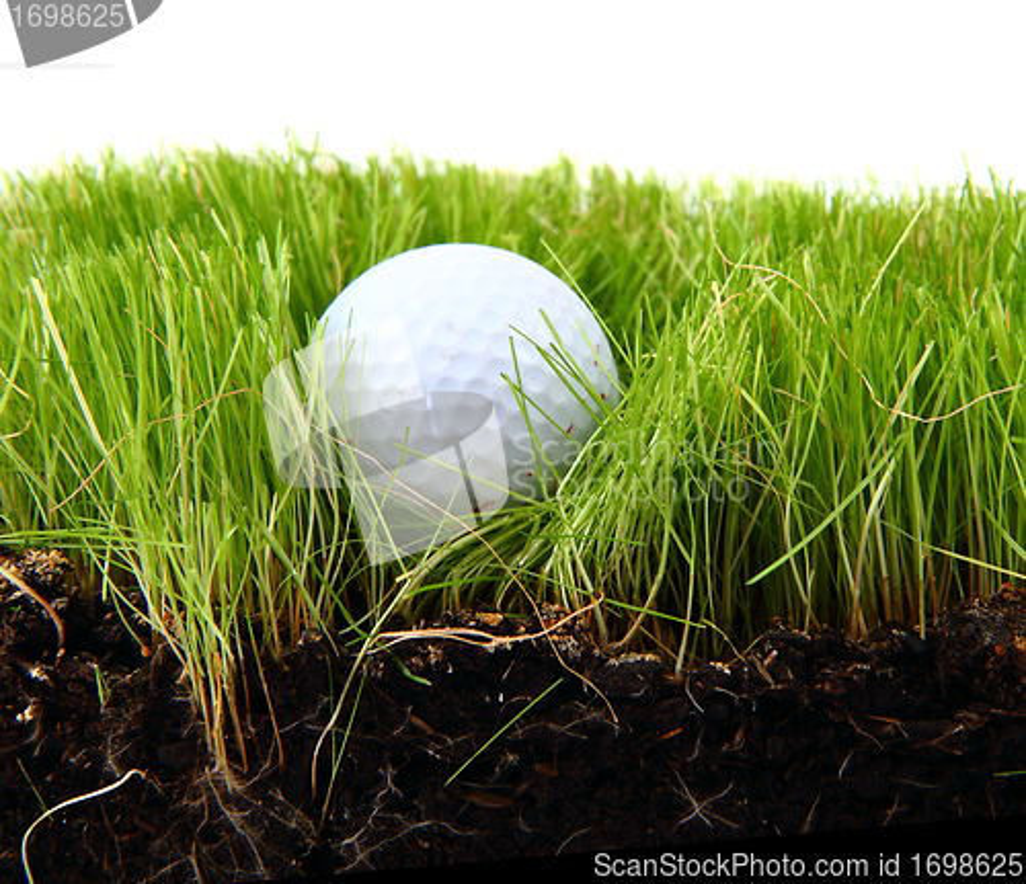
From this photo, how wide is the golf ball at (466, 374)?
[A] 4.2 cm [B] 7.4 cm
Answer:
A
